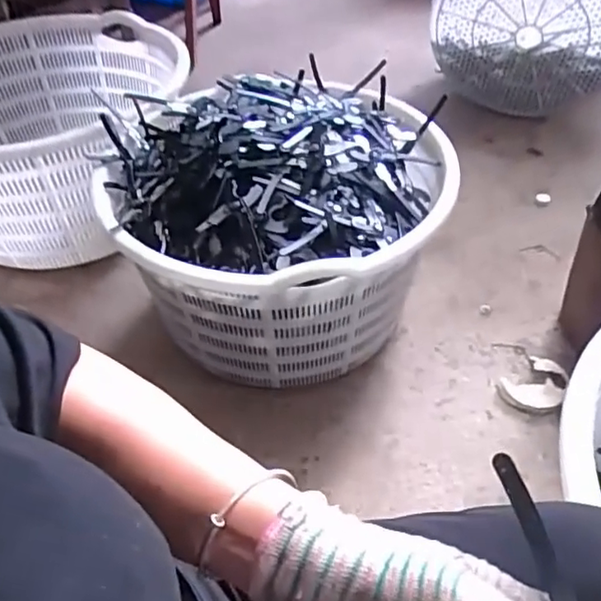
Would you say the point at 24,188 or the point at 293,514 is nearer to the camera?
the point at 293,514

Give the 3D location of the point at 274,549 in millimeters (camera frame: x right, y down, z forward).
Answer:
(-12, 119, 286)

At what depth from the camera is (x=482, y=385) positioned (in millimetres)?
1039

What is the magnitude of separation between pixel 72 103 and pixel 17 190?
530mm

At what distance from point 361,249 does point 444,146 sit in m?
0.324

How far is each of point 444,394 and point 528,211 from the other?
0.666m

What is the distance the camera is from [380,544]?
0.887ft

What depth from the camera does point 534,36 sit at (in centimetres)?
147.9

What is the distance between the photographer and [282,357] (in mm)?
948

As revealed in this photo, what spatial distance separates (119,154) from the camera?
1.014 m

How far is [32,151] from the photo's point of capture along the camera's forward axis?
1.038m

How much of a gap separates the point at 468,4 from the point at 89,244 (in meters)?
1.076

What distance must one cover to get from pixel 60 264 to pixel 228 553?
3.673 feet

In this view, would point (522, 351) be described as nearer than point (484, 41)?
Yes

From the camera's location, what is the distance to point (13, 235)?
121.6 cm

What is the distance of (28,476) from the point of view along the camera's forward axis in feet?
0.708

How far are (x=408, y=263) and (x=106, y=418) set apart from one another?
62.3cm

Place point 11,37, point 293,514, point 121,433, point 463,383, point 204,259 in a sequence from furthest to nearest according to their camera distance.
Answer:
1. point 11,37
2. point 463,383
3. point 204,259
4. point 121,433
5. point 293,514

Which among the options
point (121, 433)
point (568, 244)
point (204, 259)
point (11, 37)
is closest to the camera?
point (121, 433)

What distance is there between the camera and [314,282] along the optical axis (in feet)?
2.608

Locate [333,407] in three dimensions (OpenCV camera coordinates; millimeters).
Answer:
(57, 190, 1059)

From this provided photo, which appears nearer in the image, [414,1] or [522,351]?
[522,351]

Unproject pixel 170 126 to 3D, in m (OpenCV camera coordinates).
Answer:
(-0.223, -0.298, 1.028)
